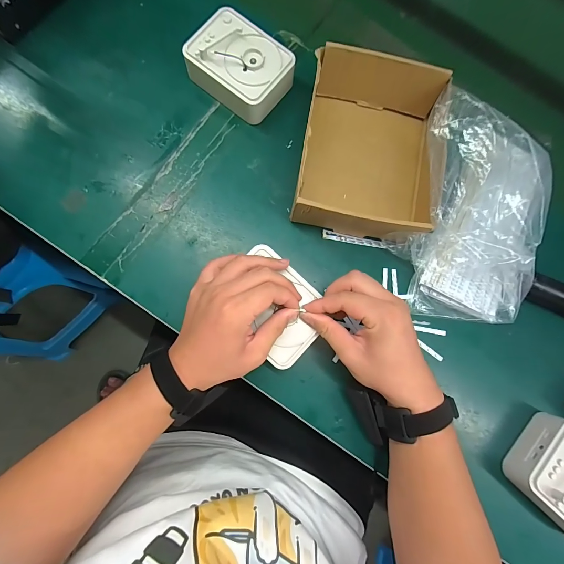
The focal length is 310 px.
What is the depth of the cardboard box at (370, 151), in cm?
40.5
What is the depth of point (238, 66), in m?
0.397
